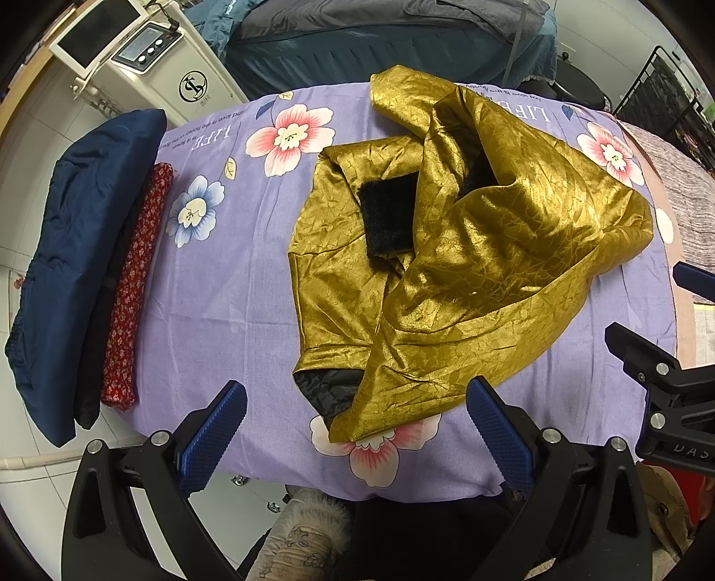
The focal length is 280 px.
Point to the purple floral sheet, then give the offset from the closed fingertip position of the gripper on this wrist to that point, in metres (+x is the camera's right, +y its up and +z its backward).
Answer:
[224,290], offset (-0.210, 0.047, -0.267)

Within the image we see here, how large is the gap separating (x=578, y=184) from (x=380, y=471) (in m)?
0.392

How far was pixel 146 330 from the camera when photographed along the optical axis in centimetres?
41.0

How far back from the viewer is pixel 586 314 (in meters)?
0.296

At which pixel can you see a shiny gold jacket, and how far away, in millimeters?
[469,267], 191 millimeters

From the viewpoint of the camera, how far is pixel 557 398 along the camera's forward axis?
285mm

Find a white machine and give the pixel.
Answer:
(147, 58)

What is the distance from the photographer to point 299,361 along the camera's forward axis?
1.093 feet

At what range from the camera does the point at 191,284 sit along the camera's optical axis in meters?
0.412

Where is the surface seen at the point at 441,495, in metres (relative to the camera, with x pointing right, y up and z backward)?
(0.115, -0.269, -0.294)

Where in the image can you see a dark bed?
(379, 39)

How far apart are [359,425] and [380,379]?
69mm

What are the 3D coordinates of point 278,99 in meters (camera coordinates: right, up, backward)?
(-0.173, 0.430, -0.466)

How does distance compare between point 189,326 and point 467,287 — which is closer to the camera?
point 467,287

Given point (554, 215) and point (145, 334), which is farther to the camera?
point (145, 334)

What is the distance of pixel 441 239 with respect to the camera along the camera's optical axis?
0.201 meters

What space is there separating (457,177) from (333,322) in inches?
8.61

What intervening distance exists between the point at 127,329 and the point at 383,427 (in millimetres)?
469

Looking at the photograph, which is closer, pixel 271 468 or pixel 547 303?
pixel 547 303

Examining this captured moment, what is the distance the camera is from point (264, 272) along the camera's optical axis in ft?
1.279

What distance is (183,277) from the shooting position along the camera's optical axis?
0.418 metres

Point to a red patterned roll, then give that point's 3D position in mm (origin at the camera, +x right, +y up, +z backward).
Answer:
(135, 285), at (-413, 23, -388)

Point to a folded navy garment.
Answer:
(76, 249)
